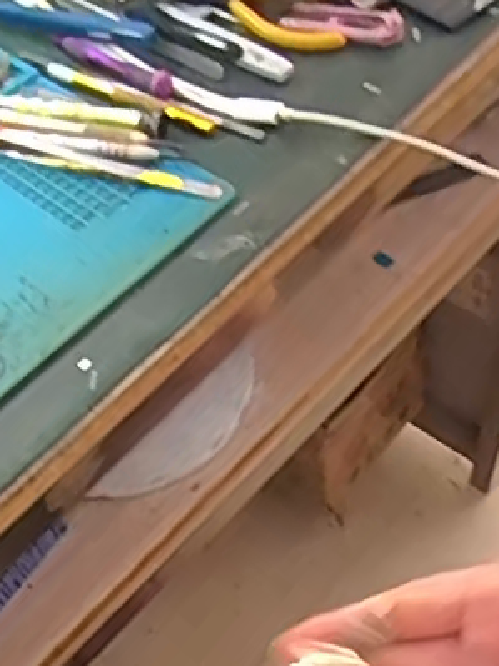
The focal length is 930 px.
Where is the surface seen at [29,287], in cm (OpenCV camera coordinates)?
(-10.7, -2.1, 44.7)

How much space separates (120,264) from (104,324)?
0.036 meters

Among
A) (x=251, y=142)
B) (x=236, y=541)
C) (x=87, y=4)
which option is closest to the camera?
(x=251, y=142)

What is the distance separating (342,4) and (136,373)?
26.4 centimetres

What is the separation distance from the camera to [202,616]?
1134 mm

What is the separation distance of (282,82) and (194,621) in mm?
788

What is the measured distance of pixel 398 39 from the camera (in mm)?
522

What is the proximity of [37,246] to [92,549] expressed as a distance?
180 millimetres

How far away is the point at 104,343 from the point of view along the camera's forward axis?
423 mm

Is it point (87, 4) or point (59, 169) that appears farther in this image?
point (87, 4)

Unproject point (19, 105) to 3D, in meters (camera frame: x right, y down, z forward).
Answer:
(-0.126, -0.123, 0.516)

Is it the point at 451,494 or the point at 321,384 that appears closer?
the point at 321,384

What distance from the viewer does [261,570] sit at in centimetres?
117.7

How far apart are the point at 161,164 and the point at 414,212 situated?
0.227 m

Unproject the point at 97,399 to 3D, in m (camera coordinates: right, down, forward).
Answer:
(-0.067, 0.030, 0.408)

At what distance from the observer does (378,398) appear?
1.071 meters

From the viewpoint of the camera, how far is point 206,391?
56.7 cm

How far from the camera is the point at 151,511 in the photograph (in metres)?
0.534

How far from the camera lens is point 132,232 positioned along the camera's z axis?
46.1 cm

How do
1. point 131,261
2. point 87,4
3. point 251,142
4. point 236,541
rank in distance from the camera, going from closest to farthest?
point 131,261
point 251,142
point 87,4
point 236,541

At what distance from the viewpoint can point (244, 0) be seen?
0.554 meters

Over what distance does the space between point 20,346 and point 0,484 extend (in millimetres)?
72
